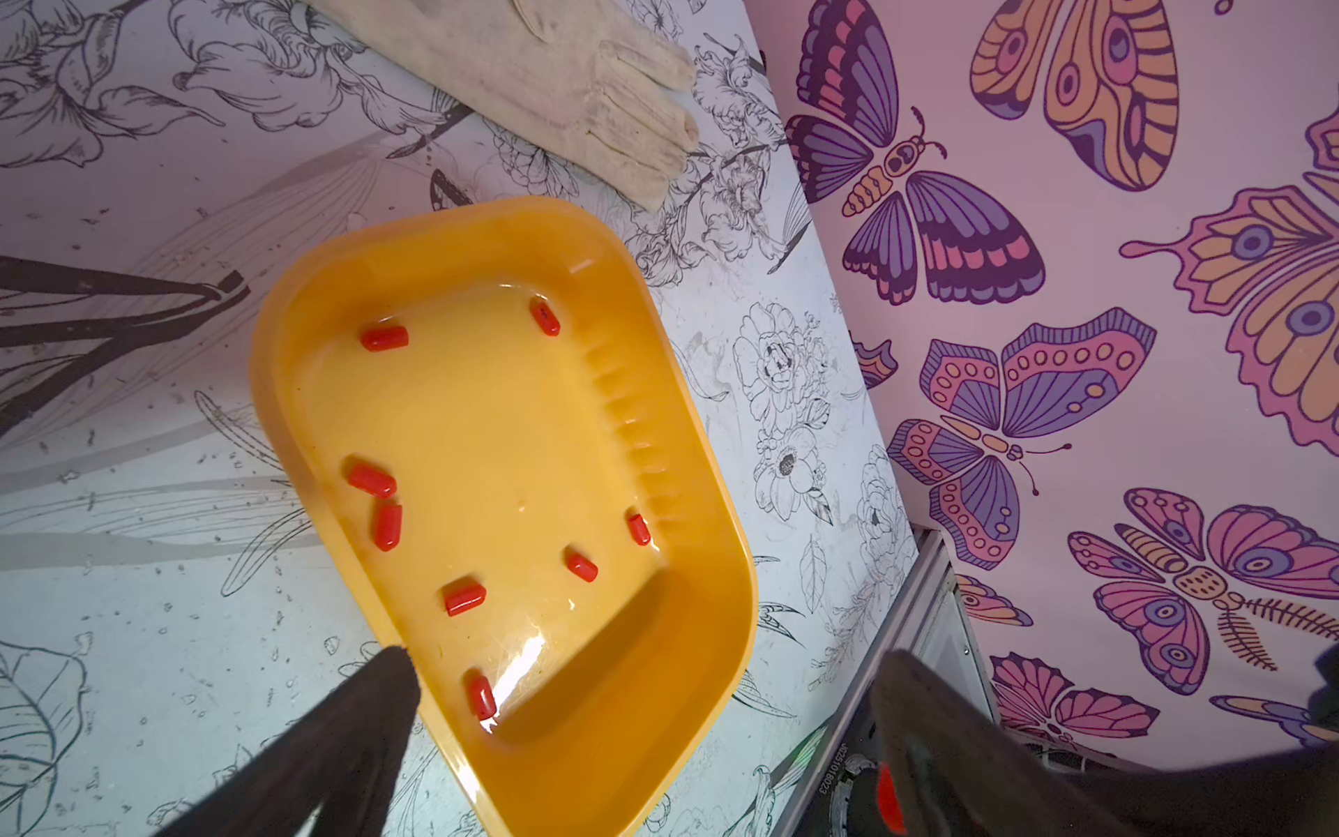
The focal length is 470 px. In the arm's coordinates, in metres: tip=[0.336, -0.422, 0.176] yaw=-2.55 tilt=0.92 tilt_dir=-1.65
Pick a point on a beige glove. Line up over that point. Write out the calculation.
Beige glove: at (579, 86)
Spot straight below the gripper: (427, 586)
Error right in the image ≈ 0.063 m
Error up in the image ≈ 0.283 m
Image right, in the arm's axes = (cos(yaw), sin(yaw)) = (cos(-2.55), sin(-2.55)) = (-0.830, -0.558)
Image up, in the arm's axes = (-sin(yaw), cos(yaw)) = (0.558, -0.830)
Move = error right * image right + error up * image up = 0.063 * (-0.830, -0.558) + 0.283 * (0.558, -0.830) = (0.106, -0.270) m
Goal = tip + move = (0.336, -0.422) + (0.106, -0.270) = (0.442, -0.692) m
Distance to move = sqrt(0.106^2 + (-0.270)^2) = 0.290 m
Lined up already (within 0.02 m)? 0.290 >= 0.02, so no
